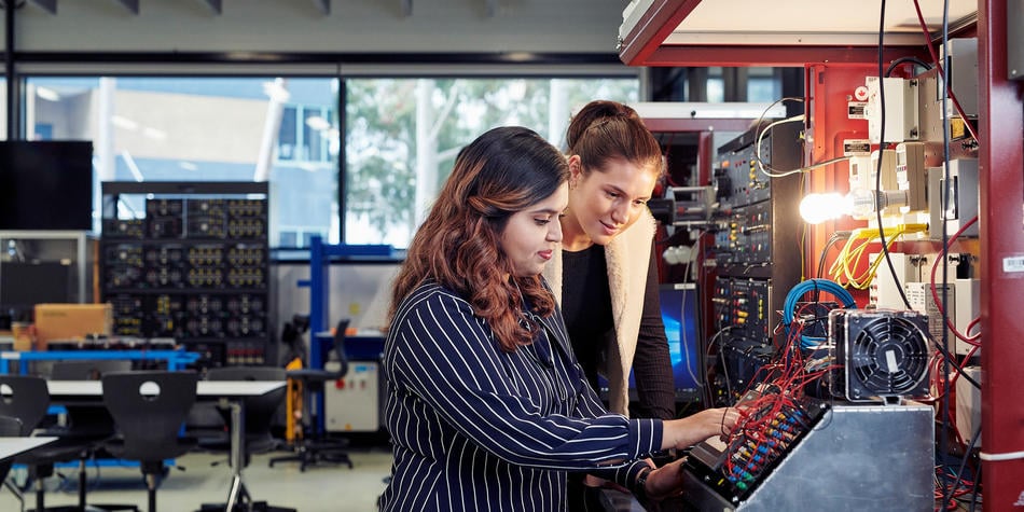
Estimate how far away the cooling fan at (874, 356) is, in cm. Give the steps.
Edge pixels: (831, 355), (931, 355)
Actual size ≈ 14.0 cm
Size in pixels = 931 - 831 = 100 px
Focal length ≈ 970 px
Distance = focal length * actual size / size in pixels = 970 * 14.0 / 100 = 135.8 cm
